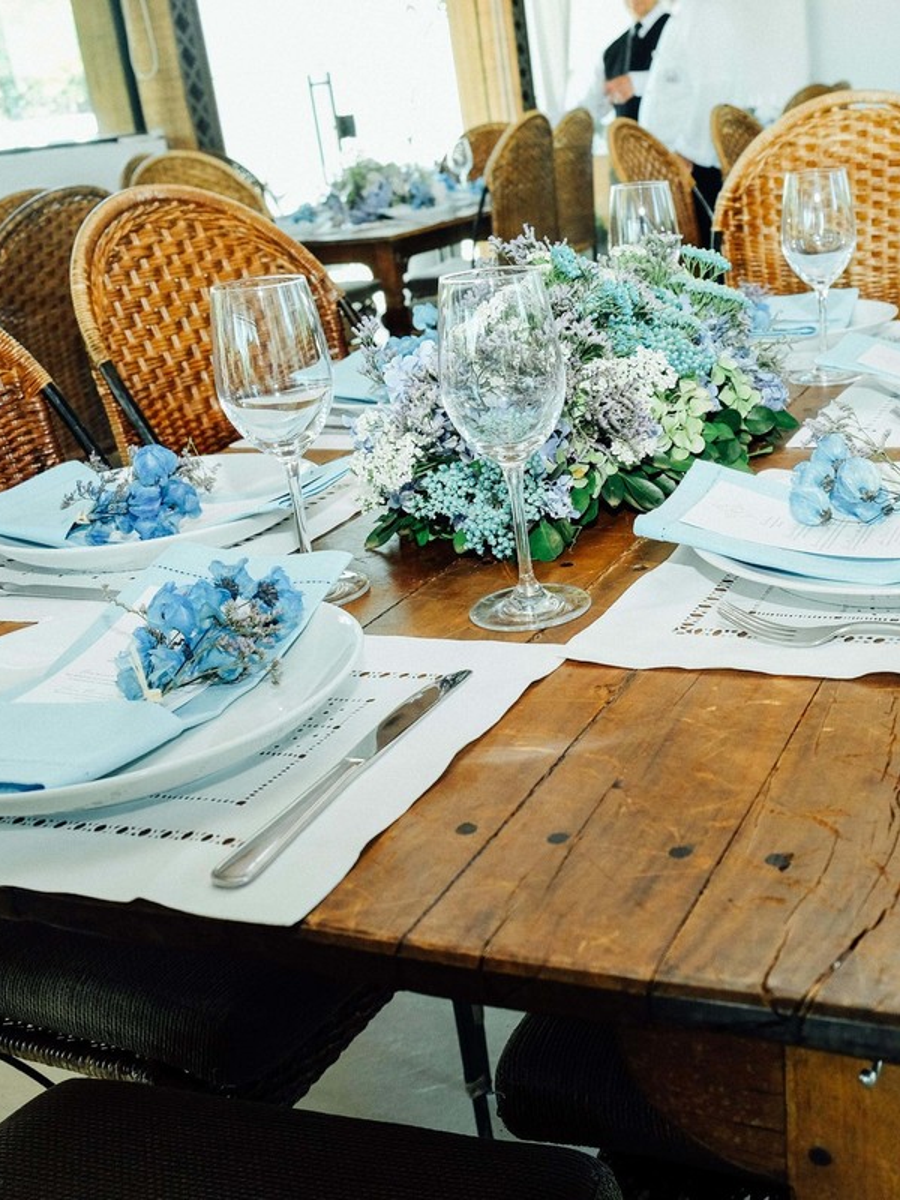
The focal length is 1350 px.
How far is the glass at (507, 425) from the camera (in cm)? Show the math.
Edges: (490, 267), (528, 633)
True span: about 22.1 cm
Span in the image = sqrt((528 - 490)^2 + (633 - 267)^2) = 368 px
Depth = focal length * true span / span in the image = 1350 * 22.1 / 368 = 81.1 cm
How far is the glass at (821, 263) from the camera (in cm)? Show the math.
Edges: (818, 167), (817, 385)
True span: about 23.5 cm
Span in the image = sqrt((818 - 817)^2 + (385 - 167)^2) = 218 px
Depth = focal length * true span / span in the image = 1350 * 23.5 / 218 = 145.5 cm
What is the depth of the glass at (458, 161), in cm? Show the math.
Edges: (466, 135), (458, 186)
True span: about 17.2 cm
Span in the image = sqrt((466 - 458)^2 + (186 - 135)^2) = 52 px
Depth = focal length * true span / span in the image = 1350 * 17.2 / 52 = 446.5 cm
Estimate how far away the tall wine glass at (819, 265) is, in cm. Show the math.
Edges: (817, 167), (817, 386)
True span: about 23.6 cm
Span in the image = 386 - 167 = 219 px
Depth = focal length * true span / span in the image = 1350 * 23.6 / 219 = 145.5 cm
